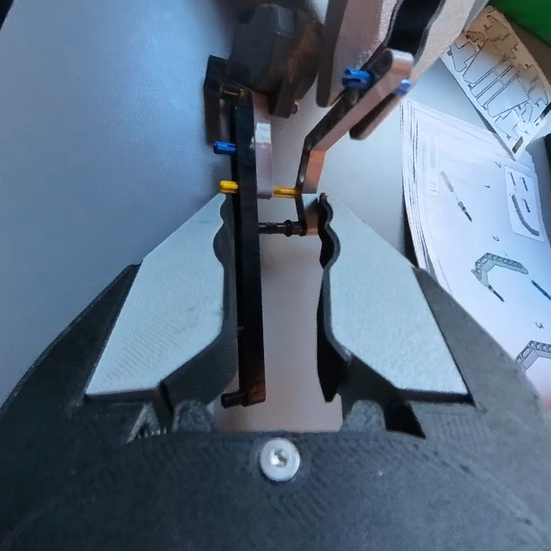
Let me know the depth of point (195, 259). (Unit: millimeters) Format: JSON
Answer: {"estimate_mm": 96}
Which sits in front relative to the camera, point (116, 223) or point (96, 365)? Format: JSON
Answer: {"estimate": "point (96, 365)"}
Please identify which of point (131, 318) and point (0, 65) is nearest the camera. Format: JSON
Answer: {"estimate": "point (131, 318)"}
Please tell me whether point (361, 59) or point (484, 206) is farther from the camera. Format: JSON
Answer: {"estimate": "point (484, 206)"}
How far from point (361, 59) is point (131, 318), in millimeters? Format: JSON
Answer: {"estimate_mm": 102}
